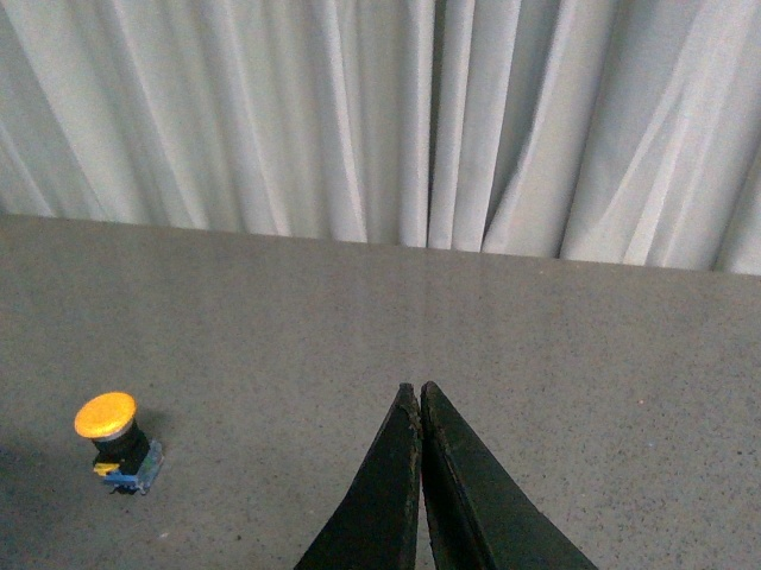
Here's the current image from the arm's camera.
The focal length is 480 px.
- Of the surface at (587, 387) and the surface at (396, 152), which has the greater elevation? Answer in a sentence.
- It's the surface at (396, 152).
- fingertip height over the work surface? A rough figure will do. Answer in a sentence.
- The drop is 23 centimetres.
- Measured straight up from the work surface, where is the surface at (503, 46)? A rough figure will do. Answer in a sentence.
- Its height is 26 centimetres.
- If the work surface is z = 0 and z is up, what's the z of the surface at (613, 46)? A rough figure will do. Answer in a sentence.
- It's 26 centimetres up.
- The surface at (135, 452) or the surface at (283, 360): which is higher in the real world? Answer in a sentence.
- It's the surface at (135, 452).
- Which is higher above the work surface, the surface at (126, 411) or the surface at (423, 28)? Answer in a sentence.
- The surface at (423, 28) is higher.
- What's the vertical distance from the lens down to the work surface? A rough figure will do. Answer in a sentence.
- The camera is at 31 centimetres.
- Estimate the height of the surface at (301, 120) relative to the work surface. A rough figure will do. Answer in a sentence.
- Its height is 17 centimetres.
